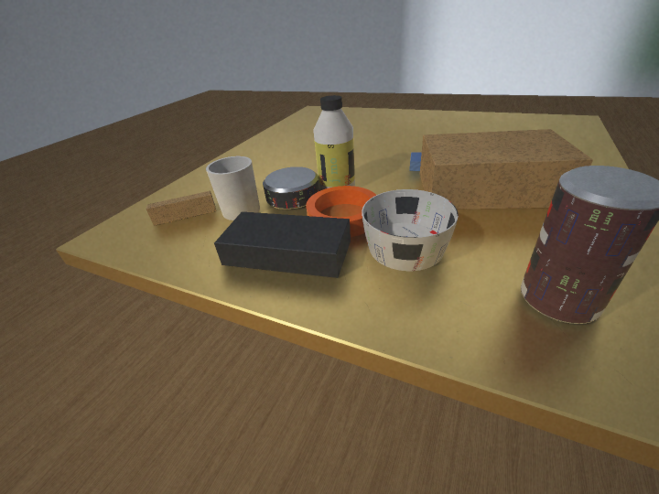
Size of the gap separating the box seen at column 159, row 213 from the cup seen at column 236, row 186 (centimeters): 1.0
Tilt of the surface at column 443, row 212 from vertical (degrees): 8
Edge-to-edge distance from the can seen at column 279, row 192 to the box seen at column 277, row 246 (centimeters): 6.2
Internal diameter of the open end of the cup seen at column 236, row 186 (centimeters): 5.6
